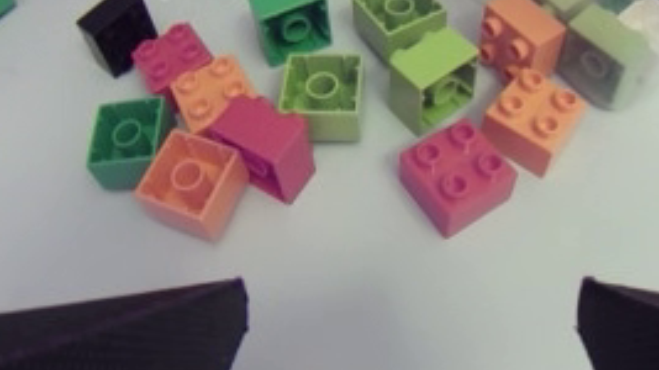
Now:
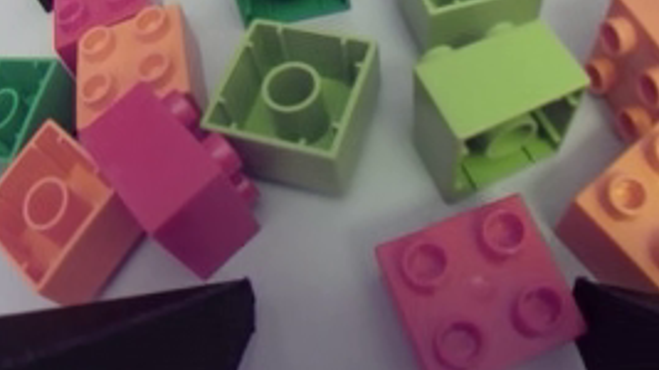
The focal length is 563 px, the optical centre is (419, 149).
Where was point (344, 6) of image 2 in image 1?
[328, 42]
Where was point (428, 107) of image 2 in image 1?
[398, 82]
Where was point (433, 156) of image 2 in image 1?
[403, 114]
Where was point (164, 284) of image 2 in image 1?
[265, 213]
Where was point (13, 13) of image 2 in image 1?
[85, 83]
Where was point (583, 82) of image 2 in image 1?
[477, 52]
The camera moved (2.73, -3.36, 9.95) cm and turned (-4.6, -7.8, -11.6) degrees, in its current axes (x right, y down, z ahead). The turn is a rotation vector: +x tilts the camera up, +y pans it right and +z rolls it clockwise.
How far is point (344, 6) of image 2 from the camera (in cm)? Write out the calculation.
Match in image 1: (328, 42)
Lens distortion: small
Corrected for the turn = (328, 42) rotated by (4.6, 7.8, 11.6) degrees = (432, -13)
Parallax in x = 432 - 344 = 88 px
Pixels from centre = 432 - 419 = 13 px
Depth = (focal length * move right - pixels from centre * move ahead) / parallax = (563 * 2.73 - 13 * 9.95) / 88 = (1536.99 - 129.35) / 88 = 1407.64 / 88 = 16.0 cm
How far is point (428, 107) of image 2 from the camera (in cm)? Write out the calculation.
Match in image 1: (398, 82)
Lens distortion: small
Corrected for the turn = (398, 82) rotated by (4.6, 7.8, 11.6) degrees = (493, 40)
Parallax in y = 40 - 107 = -67 px
Pixels from centre = 40 - 149 = -109 px
Depth = (focal length * move down - pixels from centre * move ahead) / parallax = (563 * (-3.36) - (-109) * 9.95) / (-67) = (-1891.68 - (-1084.55)) / (-67) = -807.13 / (-67) = 12.0 cm
